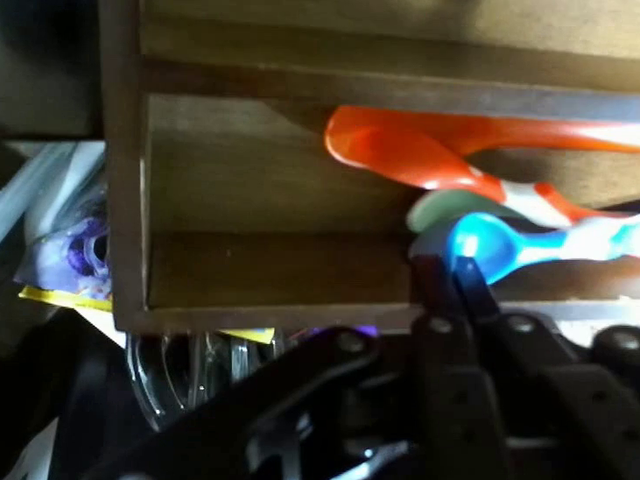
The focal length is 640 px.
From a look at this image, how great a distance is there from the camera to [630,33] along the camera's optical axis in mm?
203

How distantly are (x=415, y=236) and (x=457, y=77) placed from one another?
75 mm

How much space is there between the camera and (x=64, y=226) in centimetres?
67.5

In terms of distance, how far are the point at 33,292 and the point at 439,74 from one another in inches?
22.58

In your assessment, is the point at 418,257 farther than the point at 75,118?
No

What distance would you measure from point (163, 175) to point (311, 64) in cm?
6.9

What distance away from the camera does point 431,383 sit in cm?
10.1

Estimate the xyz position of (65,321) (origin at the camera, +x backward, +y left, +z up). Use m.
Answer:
(-0.798, 0.313, -0.100)

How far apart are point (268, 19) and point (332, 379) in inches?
4.48

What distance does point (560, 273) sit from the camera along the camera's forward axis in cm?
22.1

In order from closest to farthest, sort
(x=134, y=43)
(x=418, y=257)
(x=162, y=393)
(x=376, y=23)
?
(x=134, y=43) < (x=418, y=257) < (x=376, y=23) < (x=162, y=393)

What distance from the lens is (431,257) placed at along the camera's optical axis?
162 mm

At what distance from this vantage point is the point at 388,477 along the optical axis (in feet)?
0.300

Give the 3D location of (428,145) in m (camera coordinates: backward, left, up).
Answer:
(-0.188, -0.032, 0.028)

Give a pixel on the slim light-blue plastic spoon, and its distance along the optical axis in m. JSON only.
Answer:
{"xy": [543, 247], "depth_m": 0.195}

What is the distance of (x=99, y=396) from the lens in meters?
0.730

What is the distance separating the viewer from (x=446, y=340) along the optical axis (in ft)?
0.403

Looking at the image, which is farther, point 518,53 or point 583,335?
point 583,335
